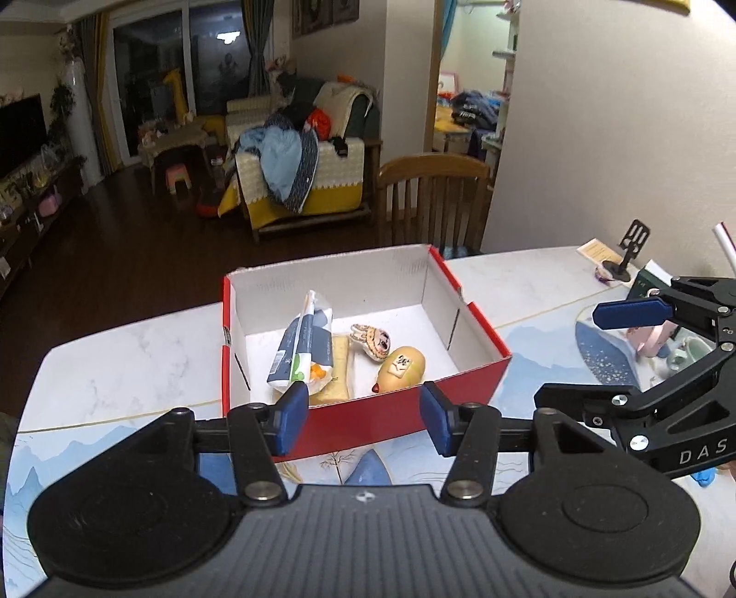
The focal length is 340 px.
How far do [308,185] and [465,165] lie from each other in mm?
888

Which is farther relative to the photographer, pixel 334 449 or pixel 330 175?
pixel 330 175

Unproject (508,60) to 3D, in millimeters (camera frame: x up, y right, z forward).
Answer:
(2113, 1224, 2200)

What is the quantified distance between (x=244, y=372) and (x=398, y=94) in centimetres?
188.9

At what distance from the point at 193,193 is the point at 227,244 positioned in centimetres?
109.3

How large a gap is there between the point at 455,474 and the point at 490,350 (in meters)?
0.313

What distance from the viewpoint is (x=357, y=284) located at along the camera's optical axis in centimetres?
47.2

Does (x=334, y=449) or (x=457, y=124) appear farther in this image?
(x=457, y=124)

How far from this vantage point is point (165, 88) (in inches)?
123.84

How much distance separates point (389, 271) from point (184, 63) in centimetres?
455.8

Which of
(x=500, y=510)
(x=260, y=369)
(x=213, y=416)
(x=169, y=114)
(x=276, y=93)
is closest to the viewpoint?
(x=500, y=510)

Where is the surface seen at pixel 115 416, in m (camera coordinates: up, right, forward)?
(-0.147, -0.334, 0.354)

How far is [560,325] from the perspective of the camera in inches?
19.96

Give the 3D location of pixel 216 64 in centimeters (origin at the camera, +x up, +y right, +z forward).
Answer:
(304.3, -186.2, 323.9)

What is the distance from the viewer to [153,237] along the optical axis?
6.876ft

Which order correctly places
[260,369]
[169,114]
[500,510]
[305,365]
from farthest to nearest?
[169,114]
[260,369]
[305,365]
[500,510]

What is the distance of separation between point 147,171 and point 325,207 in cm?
286.6

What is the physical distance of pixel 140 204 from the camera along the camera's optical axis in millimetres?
2538

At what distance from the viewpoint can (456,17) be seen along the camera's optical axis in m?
3.397

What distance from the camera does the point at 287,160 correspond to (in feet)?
5.107

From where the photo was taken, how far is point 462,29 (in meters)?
3.427

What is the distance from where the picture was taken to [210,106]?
3.577 m

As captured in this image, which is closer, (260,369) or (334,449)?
(334,449)
